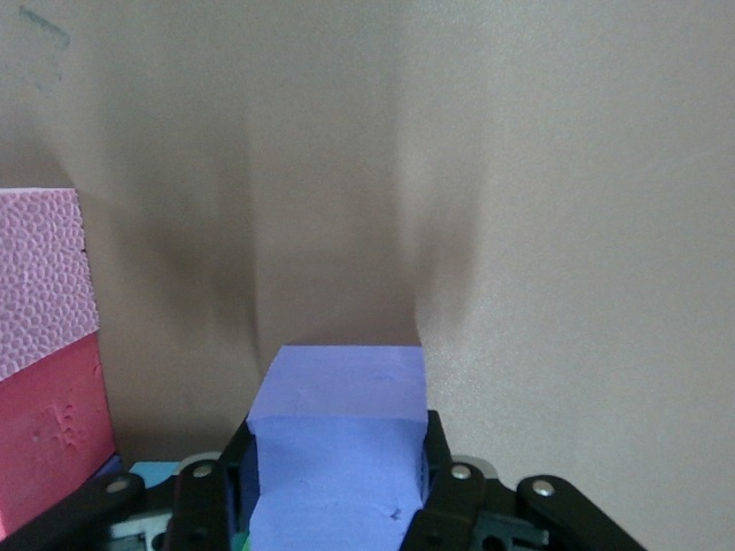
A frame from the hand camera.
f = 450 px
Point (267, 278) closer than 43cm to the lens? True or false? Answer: true
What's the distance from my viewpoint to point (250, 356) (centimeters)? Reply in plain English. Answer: The depth is 18.9cm.
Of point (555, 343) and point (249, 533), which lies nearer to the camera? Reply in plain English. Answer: Should be point (249, 533).
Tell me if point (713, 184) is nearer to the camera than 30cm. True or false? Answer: true
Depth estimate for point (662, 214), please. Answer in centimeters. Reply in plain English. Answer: Somewhere near 16.8cm.
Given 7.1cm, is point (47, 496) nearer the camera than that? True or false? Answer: false
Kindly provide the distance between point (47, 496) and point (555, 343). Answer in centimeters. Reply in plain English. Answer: Looks like 20.5cm.
